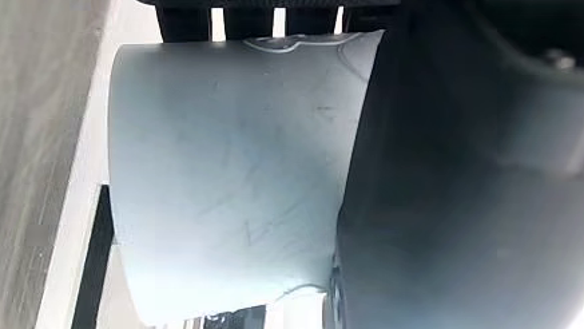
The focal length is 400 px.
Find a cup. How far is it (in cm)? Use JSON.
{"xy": [229, 177], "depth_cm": 8.3}
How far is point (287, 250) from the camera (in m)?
0.082
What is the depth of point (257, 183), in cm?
8.2
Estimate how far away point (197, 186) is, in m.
0.083
